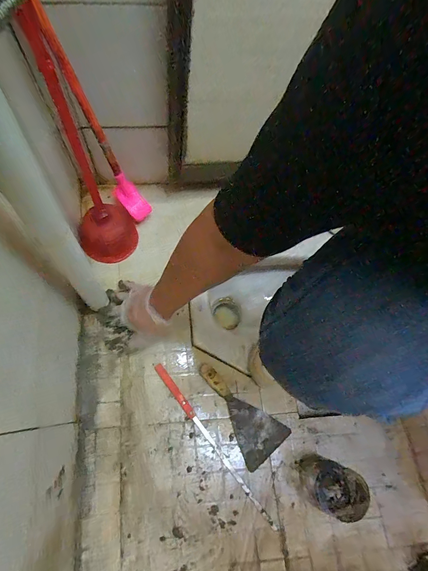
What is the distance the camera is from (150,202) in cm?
71.4

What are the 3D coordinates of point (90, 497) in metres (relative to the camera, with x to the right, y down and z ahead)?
(-0.229, 0.393, 0.484)

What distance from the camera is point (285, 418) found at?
601 mm

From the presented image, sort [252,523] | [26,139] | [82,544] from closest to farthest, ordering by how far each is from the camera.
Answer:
[82,544], [252,523], [26,139]

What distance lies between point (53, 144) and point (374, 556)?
1.013m

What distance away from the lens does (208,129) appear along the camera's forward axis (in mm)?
590

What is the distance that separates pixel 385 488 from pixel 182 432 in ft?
1.358

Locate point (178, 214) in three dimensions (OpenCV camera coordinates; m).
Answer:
(-0.089, -0.165, 0.712)

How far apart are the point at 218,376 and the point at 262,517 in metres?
0.270

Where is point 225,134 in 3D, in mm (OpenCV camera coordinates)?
(19, -295, 615)

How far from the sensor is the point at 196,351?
62.9 cm

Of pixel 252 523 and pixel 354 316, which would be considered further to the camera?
pixel 252 523

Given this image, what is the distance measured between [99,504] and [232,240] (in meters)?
0.530

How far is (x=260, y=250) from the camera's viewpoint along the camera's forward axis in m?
0.348

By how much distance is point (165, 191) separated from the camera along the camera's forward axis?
751 mm

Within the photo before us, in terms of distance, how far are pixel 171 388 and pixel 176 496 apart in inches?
7.81

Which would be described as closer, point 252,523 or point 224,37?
point 224,37

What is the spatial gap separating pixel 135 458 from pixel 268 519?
0.274 meters

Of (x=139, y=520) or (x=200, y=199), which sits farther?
(x=200, y=199)

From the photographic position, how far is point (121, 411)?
0.557 m

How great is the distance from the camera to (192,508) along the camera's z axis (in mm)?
506

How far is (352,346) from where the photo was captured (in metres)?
0.316

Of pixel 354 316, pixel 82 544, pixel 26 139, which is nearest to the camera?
pixel 354 316
